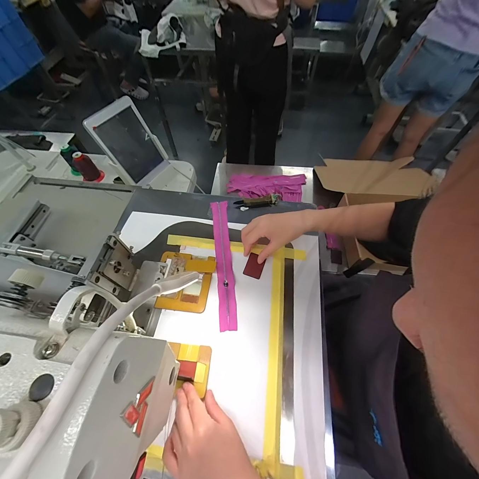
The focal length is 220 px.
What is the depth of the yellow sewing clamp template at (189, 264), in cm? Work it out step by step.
Opposite edges: (189, 254), (181, 311)
True size ~ 11.3 cm
Size in pixels = sqrt((189 - 181)**2 + (311 - 254)**2) = 58 px
Depth = focal length * true size / size in pixels = 220 * 11.3 / 58 = 42.9 cm
